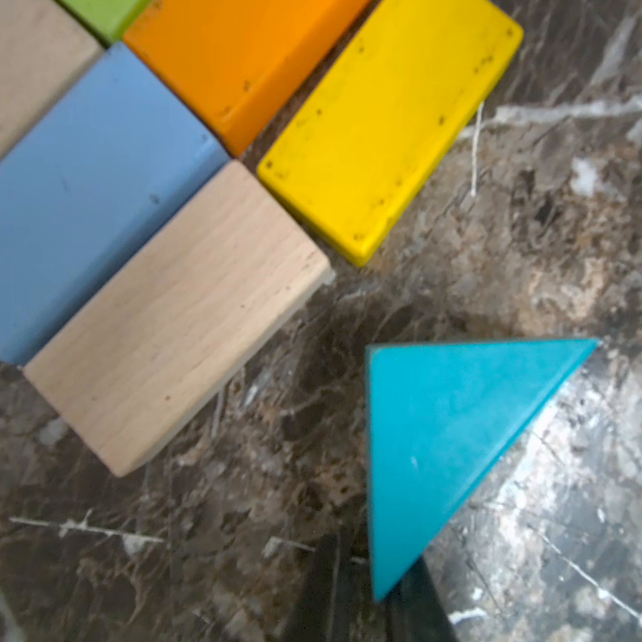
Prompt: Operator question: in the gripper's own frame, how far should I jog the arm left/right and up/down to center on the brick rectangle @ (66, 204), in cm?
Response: Left by 6.1 centimetres, up by 6.9 centimetres.

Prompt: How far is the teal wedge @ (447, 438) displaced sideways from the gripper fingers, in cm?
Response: Right by 1.4 centimetres.

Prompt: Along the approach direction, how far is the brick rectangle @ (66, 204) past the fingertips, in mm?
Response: 23 millimetres.

